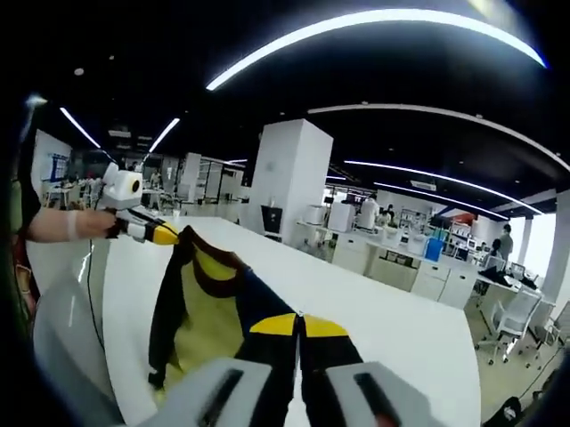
### How much farther into the scene does the spot at pixel (444,187) lie than the spot at pixel (299,165), in metres?
1.64 metres

### Please report the distance between the lens and the spot at pixel (278,248). (in metres)
1.29 metres

### Give the depth of the spot at pixel (176,172) relative to the camera. (in metres)
5.24 metres

### Distance of the spot at pixel (317,187) from the lens, in metres?
3.49 metres

